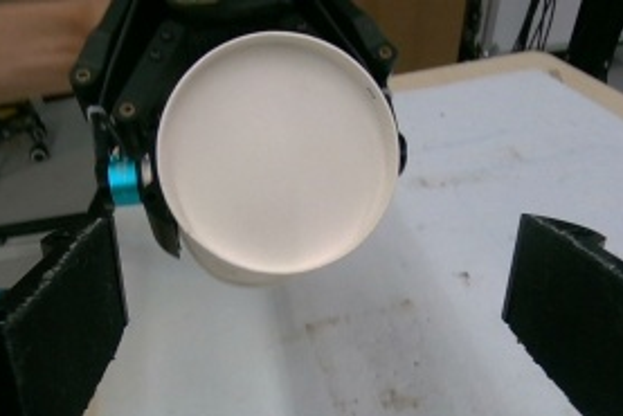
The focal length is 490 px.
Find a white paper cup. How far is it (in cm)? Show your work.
Position in the image: (277, 136)
Endpoints: (239, 38), (316, 269)
Apparent span = √((316 - 239)² + (269 - 38)²) = 243 px
Physical span ≈ 6.4 cm
Distance from the camera = focal length · physical span / apparent span = 490 · 6.4 / 243 = 12.9 cm
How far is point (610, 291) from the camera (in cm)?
7.8
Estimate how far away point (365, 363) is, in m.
0.30
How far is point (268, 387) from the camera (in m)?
0.30
